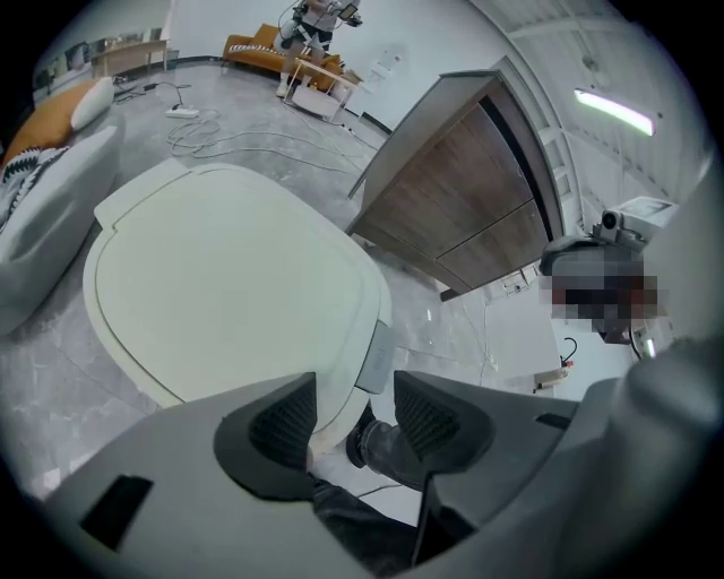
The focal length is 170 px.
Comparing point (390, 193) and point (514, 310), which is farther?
point (514, 310)

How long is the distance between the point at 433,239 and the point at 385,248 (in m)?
0.195

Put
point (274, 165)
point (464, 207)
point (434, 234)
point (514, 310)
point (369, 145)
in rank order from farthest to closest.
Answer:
point (369, 145), point (514, 310), point (274, 165), point (434, 234), point (464, 207)

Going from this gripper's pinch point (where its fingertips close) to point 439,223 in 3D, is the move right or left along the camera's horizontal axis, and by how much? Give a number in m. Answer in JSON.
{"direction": "right", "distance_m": 0.280}

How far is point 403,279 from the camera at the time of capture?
89.8cm

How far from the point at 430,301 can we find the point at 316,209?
0.803 meters

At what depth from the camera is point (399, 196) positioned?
0.471m

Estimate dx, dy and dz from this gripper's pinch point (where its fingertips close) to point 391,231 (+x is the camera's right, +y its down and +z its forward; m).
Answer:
(0.120, -0.271, 0.488)

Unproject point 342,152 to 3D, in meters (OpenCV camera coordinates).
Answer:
(-0.114, -1.087, 1.120)

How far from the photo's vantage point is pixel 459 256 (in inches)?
26.15

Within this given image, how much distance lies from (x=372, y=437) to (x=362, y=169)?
5.097ft

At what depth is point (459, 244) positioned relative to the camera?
0.610 meters

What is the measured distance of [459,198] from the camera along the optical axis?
1.448 ft

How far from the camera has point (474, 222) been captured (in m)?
0.506

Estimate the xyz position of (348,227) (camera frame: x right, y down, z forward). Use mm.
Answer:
(-30, -243, 638)

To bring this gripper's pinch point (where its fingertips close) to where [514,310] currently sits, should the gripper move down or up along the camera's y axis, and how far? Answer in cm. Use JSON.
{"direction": "down", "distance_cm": 13.2}

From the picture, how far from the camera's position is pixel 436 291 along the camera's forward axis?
3.434ft

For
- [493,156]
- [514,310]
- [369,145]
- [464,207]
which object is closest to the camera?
[493,156]

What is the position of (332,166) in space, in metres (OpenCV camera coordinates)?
(-0.159, -0.798, 0.952)

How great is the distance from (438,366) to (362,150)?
1.834 metres

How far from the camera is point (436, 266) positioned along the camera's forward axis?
0.745m

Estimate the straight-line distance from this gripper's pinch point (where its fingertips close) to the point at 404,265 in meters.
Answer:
0.909

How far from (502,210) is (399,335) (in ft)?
2.083

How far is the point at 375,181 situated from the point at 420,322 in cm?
69.3

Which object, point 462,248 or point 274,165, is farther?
point 274,165

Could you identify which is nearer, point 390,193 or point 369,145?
point 390,193

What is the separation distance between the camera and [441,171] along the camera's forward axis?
1.250ft
